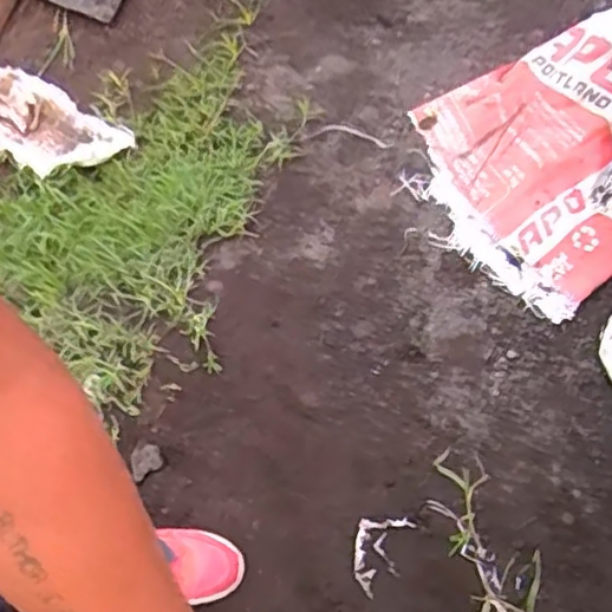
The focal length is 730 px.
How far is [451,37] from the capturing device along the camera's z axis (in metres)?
1.395

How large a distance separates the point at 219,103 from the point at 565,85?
584 millimetres

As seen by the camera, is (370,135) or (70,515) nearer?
(70,515)

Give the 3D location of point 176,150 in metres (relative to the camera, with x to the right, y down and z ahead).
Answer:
(-0.221, -0.261, 1.329)

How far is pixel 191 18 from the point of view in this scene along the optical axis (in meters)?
1.460

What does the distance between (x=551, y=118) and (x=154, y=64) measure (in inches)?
28.12

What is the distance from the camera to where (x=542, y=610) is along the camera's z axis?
86.8cm

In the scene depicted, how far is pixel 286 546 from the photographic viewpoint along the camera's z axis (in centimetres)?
101.2

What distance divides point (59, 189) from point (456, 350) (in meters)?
0.732

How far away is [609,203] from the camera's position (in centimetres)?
116.5

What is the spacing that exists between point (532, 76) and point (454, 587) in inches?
33.45

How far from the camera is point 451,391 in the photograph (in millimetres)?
1070

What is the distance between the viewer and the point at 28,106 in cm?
141.1

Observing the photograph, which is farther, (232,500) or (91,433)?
(232,500)

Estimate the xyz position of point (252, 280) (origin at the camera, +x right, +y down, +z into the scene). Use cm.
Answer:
(-8.4, -3.6, 118.9)

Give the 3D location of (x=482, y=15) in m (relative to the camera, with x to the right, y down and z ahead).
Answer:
(0.324, -0.518, 1.405)

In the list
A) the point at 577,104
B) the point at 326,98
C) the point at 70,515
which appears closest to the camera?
the point at 70,515

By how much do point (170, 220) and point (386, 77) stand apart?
0.458 metres

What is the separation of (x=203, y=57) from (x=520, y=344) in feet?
2.562

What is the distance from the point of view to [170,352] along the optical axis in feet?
3.815

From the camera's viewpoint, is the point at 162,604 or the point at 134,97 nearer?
the point at 162,604

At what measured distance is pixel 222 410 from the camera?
1112 millimetres

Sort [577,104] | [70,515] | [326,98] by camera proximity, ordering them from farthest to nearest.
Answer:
1. [326,98]
2. [577,104]
3. [70,515]
